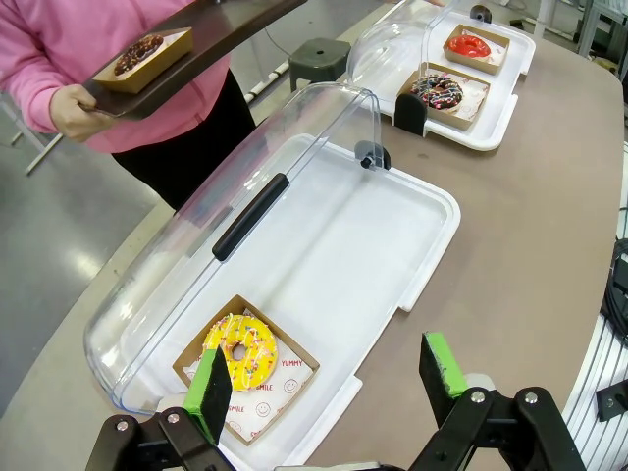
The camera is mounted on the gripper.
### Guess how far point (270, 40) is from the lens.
Approx. 2.17 metres.

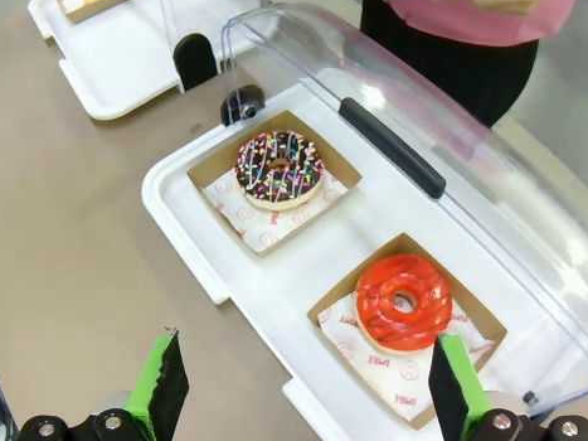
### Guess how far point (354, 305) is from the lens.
Approx. 0.42 metres.

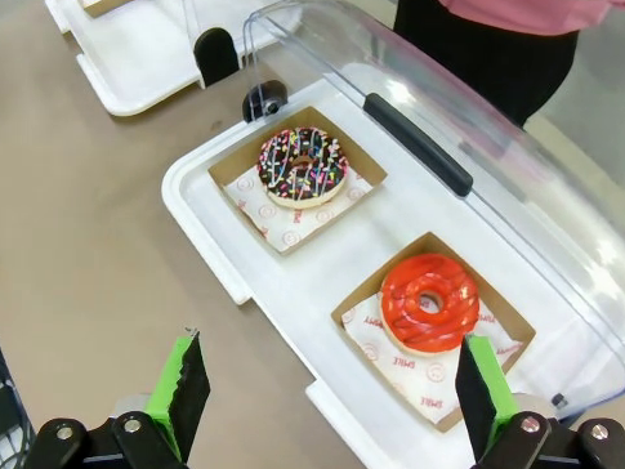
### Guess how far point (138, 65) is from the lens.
Approx. 0.61 metres.

